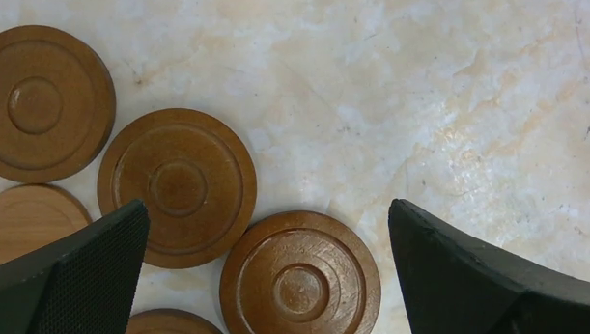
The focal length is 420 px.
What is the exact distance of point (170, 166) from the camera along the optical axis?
0.282 meters

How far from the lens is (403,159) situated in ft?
0.976

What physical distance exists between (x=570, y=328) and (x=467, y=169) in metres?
0.249

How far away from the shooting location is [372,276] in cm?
28.8

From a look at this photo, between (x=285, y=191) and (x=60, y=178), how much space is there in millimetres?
156

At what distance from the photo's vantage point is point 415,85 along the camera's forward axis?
0.298 metres

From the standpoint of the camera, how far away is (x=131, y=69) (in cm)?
28.8

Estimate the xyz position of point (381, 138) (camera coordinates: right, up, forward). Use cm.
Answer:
(6.0, 2.0, 29.6)

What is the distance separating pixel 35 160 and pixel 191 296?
0.473 feet

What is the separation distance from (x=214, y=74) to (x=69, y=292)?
22.4 centimetres

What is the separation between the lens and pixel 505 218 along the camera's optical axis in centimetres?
30.1

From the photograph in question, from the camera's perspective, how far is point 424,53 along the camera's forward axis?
11.74 inches

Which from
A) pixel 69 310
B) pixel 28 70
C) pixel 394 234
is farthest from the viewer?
pixel 28 70

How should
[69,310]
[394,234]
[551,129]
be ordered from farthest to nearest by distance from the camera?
[551,129], [394,234], [69,310]

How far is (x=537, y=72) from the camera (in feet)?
0.993

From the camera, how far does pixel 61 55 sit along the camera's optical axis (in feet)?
0.903

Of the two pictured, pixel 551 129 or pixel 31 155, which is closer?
pixel 31 155

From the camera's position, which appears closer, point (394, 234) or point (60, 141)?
point (394, 234)

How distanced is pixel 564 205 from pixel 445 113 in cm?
10.5

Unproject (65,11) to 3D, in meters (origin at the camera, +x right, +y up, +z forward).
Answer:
(-0.165, 0.112, 0.285)

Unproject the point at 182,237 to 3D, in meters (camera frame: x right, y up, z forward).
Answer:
(-0.077, -0.048, 0.282)

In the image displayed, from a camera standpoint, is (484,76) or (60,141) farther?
(484,76)

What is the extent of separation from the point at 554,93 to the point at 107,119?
31.3 cm
